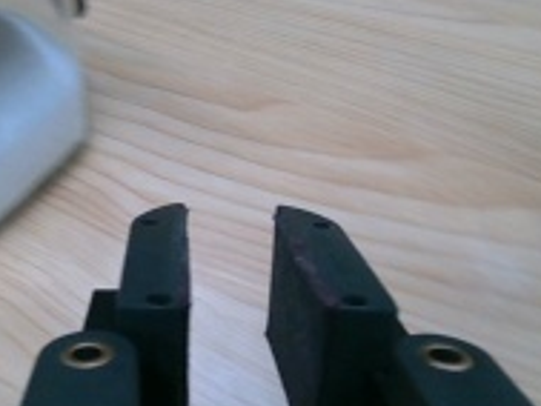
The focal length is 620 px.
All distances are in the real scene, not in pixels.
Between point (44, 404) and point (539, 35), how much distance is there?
0.258m

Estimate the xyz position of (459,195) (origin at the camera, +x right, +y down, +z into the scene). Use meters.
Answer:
(0.054, -0.002, 0.192)

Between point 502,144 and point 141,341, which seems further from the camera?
point 502,144

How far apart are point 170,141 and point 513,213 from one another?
10.4 cm

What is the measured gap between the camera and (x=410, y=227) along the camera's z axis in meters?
0.181

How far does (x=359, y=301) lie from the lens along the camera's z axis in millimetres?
78

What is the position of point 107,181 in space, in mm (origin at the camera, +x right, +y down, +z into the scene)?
(-49, -6, 184)

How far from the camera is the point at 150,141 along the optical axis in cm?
19.9

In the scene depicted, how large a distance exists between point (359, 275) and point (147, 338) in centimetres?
2.9

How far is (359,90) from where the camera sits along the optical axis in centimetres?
22.9

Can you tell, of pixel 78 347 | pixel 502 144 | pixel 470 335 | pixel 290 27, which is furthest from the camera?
pixel 290 27

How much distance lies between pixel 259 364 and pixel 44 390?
3.39 inches

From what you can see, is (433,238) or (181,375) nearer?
(181,375)

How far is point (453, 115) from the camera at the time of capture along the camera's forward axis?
0.221m

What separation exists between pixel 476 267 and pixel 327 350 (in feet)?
0.350

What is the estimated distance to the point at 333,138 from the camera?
208 mm

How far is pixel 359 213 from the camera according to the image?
0.183 meters

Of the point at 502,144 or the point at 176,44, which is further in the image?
the point at 176,44

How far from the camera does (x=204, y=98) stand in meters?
0.218

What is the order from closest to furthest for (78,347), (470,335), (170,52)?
(78,347), (470,335), (170,52)

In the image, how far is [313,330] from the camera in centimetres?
7.9

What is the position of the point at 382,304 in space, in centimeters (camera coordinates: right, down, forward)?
(1.3, 1.2, 7.6)
